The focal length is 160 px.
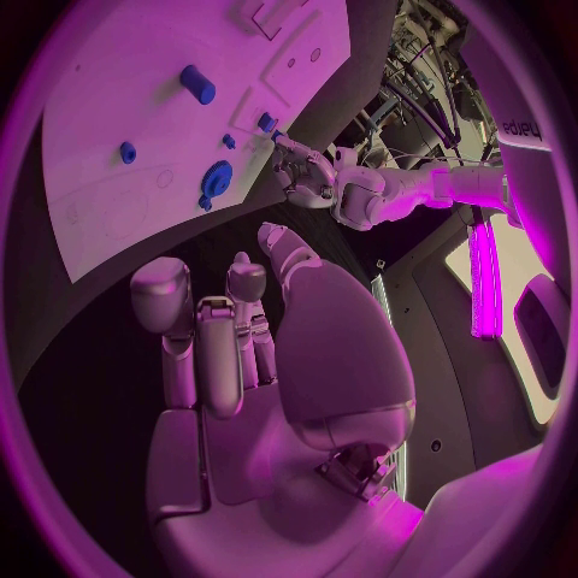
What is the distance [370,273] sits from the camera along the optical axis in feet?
8.919

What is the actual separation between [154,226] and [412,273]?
8.806 feet

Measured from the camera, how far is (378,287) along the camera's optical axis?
2.468 metres

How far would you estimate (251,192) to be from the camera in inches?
16.35

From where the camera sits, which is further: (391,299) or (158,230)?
(391,299)

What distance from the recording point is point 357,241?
2650 millimetres

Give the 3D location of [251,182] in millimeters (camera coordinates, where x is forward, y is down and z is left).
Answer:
(363, -209, 82)

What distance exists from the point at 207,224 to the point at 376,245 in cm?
285.9

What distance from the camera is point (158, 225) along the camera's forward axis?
0.665ft

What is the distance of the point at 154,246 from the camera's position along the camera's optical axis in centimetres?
23.5

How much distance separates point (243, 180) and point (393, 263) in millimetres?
2964

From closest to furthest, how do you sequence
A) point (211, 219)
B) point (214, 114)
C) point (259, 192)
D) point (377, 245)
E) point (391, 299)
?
1. point (214, 114)
2. point (211, 219)
3. point (259, 192)
4. point (391, 299)
5. point (377, 245)

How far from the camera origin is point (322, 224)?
213.3cm

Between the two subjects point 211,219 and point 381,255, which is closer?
point 211,219

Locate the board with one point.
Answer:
(119, 145)

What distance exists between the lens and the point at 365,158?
4.936ft

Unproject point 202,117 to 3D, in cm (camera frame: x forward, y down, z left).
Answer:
(13.3, -15.7, 9.3)

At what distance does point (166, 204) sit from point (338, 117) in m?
0.543
